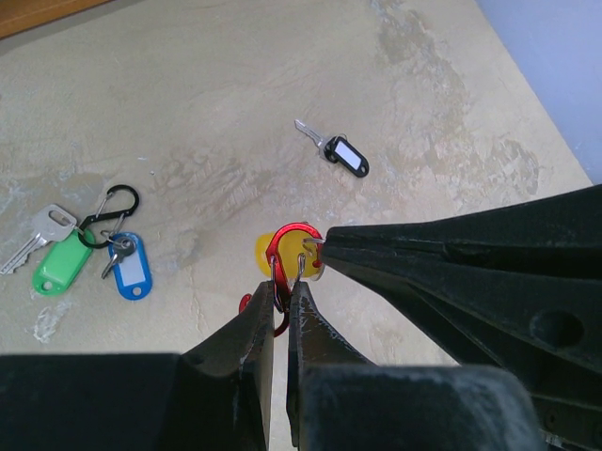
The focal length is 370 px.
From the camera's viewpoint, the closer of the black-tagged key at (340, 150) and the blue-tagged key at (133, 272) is the blue-tagged key.
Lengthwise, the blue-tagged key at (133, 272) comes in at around 0.048 m.
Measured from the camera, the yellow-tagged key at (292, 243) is 0.151 m away.
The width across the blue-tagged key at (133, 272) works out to 0.023 m.
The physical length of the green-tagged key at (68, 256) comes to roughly 0.040 m.
